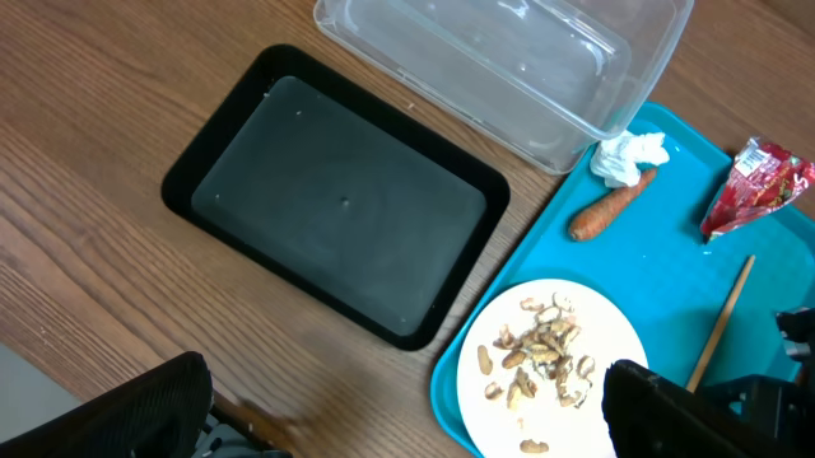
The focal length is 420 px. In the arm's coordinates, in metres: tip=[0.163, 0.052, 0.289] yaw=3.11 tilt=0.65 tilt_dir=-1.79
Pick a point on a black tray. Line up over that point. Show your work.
Black tray: pixel (312, 177)
Going straight down, the gripper lands at: (360, 323)
Offset right in the picture ≈ -0.050 m
Offset up in the picture ≈ 0.136 m
Picture right, in the arm's axes = (cos(yaw), sin(yaw)) = (cos(3.11), sin(3.11)) = (-1.000, 0.032)
Picture up, in the arm's axes = (-sin(yaw), cos(yaw)) = (-0.032, -1.000)
Move = offset right × picture right + offset up × picture up = -0.050 × (-1.000, 0.032) + 0.136 × (-0.032, -1.000) = (0.046, -0.138) m
Goal = tip + move = (0.163, 0.052) + (0.046, -0.138) = (0.209, -0.086) m
Distance to move = √(0.046² + (-0.138)²) = 0.145 m
Lined up before moving (within 0.02 m)? 0.145 ≥ 0.02, so no
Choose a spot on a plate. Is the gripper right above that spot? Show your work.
Plate: pixel (567, 426)
Going straight down, the gripper lands at: (360, 323)
Offset right in the picture ≈ 0.195 m
Offset up in the picture ≈ -0.093 m
Picture right, in the arm's axes = (cos(yaw), sin(yaw)) = (cos(3.11), sin(3.11)) = (-1.000, 0.032)
Picture up, in the arm's axes = (-sin(yaw), cos(yaw)) = (-0.032, -1.000)
Move = offset right × picture right + offset up × picture up = 0.195 × (-1.000, 0.032) + (-0.093) × (-0.032, -1.000) = (-0.192, 0.099) m
Goal = tip + move = (0.163, 0.052) + (-0.192, 0.099) = (-0.029, 0.151) m
Distance to move = √((-0.192)² + 0.099²) = 0.216 m
Lined up (within 0.02 m)? 0.216 ≥ 0.02, so no
